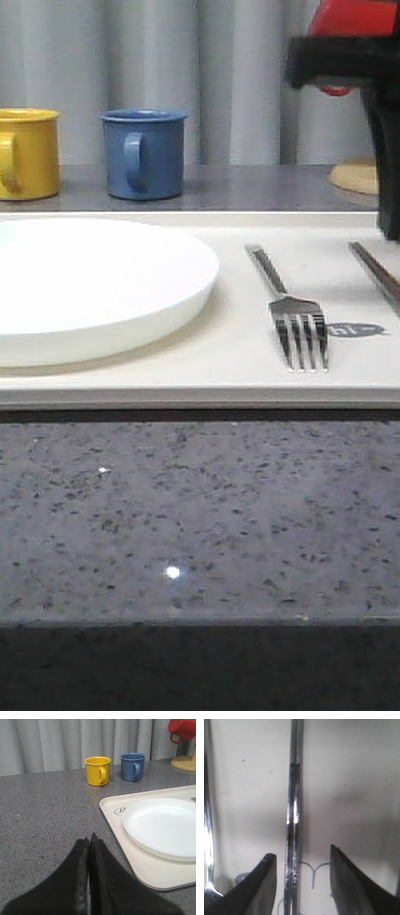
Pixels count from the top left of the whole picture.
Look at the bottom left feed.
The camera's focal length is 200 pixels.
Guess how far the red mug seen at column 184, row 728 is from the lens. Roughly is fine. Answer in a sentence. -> The red mug seen at column 184, row 728 is at a depth of 62 cm.
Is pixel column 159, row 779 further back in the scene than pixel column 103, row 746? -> No
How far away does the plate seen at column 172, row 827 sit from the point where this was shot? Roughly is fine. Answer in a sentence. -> Looking through the camera, the plate seen at column 172, row 827 is about 40 cm away.
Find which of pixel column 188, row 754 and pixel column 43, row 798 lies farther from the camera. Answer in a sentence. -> Of pixel column 188, row 754 and pixel column 43, row 798, the one sitting further away is pixel column 188, row 754.
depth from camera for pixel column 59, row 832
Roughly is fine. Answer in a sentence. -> In this image, the depth of pixel column 59, row 832 is roughly 39 cm.
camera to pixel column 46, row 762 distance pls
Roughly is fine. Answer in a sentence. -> Seen from the camera, pixel column 46, row 762 lies at a depth of 69 cm.
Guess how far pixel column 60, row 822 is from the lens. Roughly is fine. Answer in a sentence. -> The estimated depth of pixel column 60, row 822 from the camera is 43 cm.
